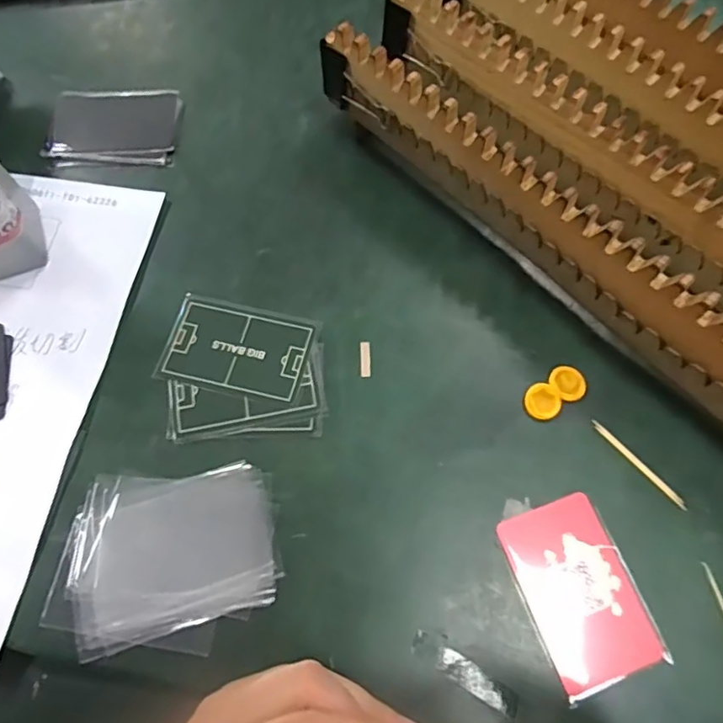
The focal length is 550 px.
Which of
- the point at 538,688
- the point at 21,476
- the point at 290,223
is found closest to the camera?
the point at 538,688

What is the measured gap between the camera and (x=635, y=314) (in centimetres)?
29.4

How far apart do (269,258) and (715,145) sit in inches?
10.78

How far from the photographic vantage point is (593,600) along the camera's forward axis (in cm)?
28.3

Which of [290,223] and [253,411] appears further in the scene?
[290,223]

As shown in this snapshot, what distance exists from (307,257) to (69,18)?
293 millimetres

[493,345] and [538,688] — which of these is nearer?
[538,688]

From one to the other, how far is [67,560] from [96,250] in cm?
19.1

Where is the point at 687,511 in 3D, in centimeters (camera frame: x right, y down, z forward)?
(17.7, 8.1, 29.9)

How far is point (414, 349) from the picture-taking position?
1.103 ft

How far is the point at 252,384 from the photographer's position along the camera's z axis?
325 mm

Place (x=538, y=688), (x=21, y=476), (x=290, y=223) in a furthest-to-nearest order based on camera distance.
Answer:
(x=290, y=223)
(x=21, y=476)
(x=538, y=688)

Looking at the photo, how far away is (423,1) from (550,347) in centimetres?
22.7

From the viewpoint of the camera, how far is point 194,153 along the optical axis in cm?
39.3

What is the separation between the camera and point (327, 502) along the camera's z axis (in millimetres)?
302

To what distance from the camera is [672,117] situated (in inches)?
12.92

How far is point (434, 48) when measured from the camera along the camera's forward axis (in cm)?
35.5

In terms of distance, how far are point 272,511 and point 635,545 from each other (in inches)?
7.68

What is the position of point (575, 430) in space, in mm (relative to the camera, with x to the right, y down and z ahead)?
(122, 39, 315)

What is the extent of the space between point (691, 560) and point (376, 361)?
200 millimetres

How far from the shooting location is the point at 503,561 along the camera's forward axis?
0.291 m

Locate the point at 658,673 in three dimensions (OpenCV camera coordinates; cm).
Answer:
(14.6, 15.3, 27.1)
